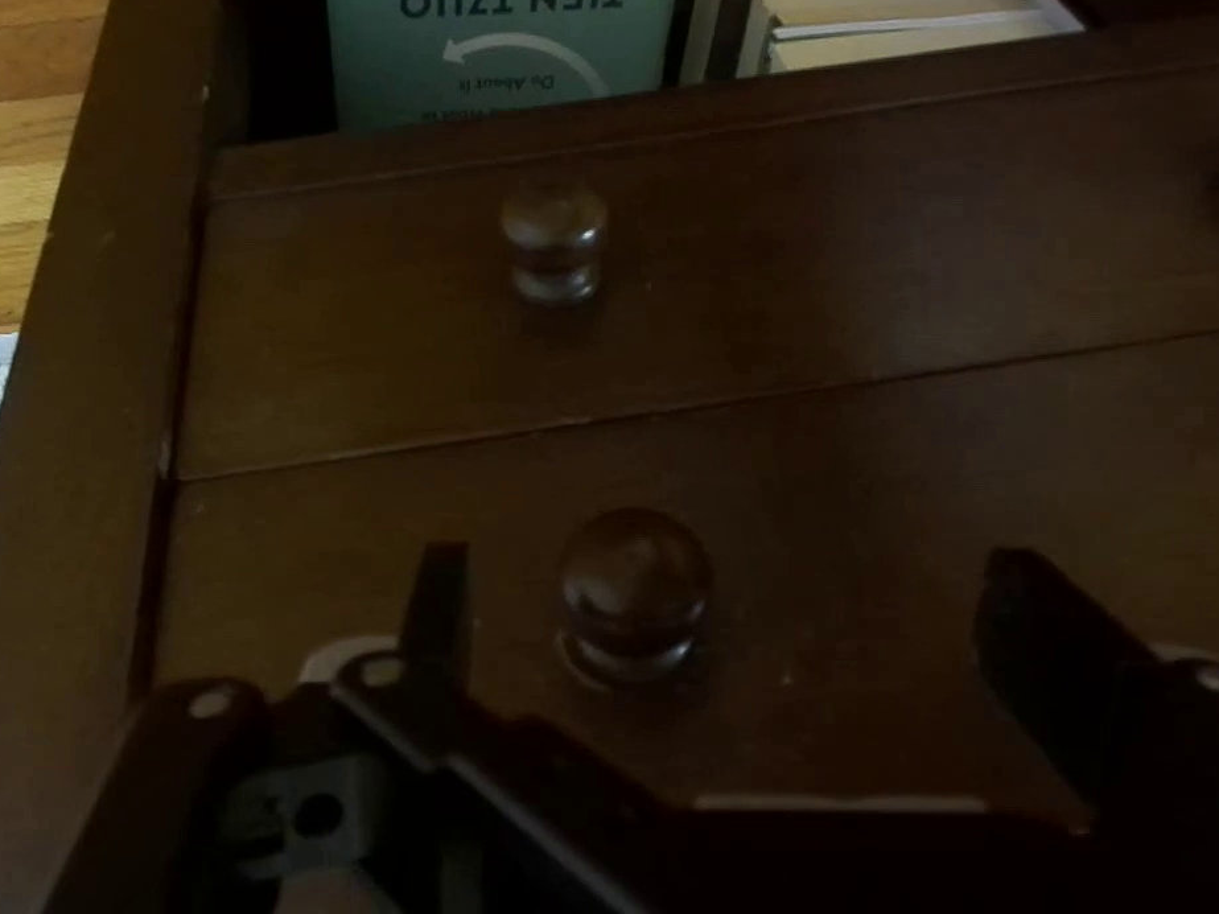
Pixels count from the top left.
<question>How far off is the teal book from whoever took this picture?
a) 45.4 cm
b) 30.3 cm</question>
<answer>a</answer>
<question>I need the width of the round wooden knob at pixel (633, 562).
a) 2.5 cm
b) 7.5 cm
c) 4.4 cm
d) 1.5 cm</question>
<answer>a</answer>
